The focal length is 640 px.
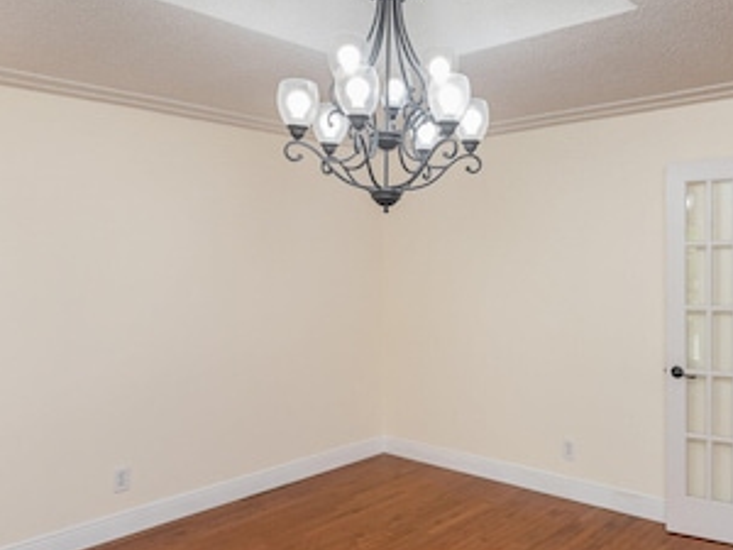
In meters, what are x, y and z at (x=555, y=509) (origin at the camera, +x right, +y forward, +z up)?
(1.22, 3.94, -1.49)

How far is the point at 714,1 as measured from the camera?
7.13 feet

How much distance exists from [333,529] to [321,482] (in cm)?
83

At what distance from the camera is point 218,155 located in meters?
4.36

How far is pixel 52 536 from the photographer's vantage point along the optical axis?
3744mm

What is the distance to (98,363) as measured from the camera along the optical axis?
3925mm

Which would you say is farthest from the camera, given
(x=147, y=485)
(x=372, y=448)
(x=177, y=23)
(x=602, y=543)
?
(x=372, y=448)

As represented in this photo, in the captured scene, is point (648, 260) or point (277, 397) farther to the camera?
point (277, 397)

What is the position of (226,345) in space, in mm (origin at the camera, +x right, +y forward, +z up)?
(-875, 4417, -466)

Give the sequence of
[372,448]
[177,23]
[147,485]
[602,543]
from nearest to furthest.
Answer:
[177,23] < [602,543] < [147,485] < [372,448]

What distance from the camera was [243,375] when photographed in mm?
4494

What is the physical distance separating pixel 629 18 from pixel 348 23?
1.34 m

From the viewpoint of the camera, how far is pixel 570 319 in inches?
162

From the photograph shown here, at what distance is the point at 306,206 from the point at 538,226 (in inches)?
66.6

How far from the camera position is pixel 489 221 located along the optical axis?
457 cm

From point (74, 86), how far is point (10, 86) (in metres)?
0.29

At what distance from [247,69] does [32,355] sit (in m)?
1.89

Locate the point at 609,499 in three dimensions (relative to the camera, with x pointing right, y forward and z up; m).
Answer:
(1.56, 3.89, -1.43)

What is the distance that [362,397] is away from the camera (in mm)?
5191

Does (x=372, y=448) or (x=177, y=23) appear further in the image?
(x=372, y=448)

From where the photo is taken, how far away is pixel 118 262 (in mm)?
3982

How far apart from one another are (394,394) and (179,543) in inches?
79.2
